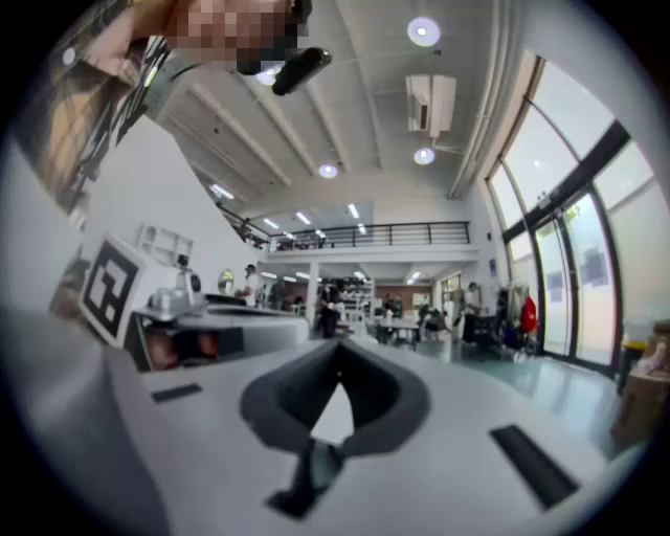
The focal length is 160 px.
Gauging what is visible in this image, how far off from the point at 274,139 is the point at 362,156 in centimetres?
317.1

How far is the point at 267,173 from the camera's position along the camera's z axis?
5757 mm

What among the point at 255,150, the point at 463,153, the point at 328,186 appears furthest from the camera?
the point at 328,186

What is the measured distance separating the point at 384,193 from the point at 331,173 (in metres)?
2.05

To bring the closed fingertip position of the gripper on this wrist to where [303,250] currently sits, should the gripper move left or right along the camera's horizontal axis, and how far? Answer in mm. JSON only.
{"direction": "left", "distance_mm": 1292}

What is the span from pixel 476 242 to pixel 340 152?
16.853 ft

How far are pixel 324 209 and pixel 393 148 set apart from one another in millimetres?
3973

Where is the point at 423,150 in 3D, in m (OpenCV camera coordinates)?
(2.150, -2.956, 3.267)

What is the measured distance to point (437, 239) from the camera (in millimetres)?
4366

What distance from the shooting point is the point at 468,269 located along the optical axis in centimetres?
421.9

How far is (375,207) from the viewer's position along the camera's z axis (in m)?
5.24

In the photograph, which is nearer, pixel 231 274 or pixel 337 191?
pixel 231 274

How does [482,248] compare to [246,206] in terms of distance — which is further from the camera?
[246,206]

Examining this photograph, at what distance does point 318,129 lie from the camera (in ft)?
13.71

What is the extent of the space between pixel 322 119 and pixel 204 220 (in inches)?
162.96

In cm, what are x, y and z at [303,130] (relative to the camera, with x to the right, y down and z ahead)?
(-122.6, -442.8, 420.1)

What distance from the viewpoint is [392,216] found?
16.326 ft

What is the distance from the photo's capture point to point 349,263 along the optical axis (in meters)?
5.11

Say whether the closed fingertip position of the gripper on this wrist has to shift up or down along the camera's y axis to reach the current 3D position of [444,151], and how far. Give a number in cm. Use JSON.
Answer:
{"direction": "up", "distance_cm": 341.7}

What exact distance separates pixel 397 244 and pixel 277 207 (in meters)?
5.33

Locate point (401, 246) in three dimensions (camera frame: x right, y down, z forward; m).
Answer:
(1.774, -0.519, 4.376)

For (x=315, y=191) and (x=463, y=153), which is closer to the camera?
(x=463, y=153)

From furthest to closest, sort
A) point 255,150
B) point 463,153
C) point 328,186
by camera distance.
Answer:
point 328,186, point 255,150, point 463,153

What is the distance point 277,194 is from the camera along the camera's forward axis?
6.70 m

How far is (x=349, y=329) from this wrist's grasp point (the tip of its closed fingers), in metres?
5.79

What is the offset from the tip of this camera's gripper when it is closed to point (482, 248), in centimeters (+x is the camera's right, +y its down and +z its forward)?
(388.2, -48.5, 333.1)

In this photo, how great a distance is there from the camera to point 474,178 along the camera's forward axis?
333.5 cm
